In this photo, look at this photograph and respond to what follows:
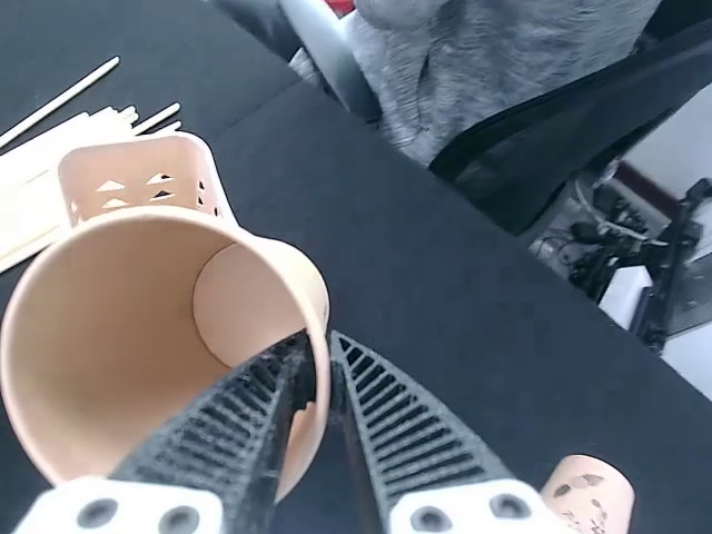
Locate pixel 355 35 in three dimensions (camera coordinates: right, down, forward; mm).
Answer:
(6, -247, 556)

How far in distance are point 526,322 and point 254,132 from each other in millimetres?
303

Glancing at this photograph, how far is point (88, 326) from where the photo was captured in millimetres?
150

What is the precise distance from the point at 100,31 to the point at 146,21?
0.04 metres

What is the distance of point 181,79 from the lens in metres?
0.48

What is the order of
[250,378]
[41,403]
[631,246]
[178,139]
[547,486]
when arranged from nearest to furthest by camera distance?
[250,378]
[41,403]
[178,139]
[547,486]
[631,246]

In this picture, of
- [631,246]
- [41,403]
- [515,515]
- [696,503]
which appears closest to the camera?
[515,515]

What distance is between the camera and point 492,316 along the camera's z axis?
447 millimetres

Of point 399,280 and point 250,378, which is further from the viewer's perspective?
point 399,280

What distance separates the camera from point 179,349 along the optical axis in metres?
0.19

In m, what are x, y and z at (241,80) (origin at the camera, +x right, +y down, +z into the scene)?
(-0.105, -0.175, 0.495)

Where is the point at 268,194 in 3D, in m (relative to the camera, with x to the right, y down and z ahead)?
(-0.071, -0.058, 0.445)

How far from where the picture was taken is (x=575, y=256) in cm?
129.6

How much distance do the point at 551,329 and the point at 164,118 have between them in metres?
0.40

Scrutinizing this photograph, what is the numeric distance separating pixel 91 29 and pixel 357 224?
1.020 feet

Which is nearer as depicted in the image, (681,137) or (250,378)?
(250,378)

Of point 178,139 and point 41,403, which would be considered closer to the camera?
point 41,403

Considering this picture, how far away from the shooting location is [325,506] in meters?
0.35

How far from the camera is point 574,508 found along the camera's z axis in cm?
32.4

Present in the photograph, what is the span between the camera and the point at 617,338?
1.545 ft

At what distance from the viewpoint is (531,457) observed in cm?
40.0

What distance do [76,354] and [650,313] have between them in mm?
1151

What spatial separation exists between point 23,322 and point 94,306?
23 millimetres
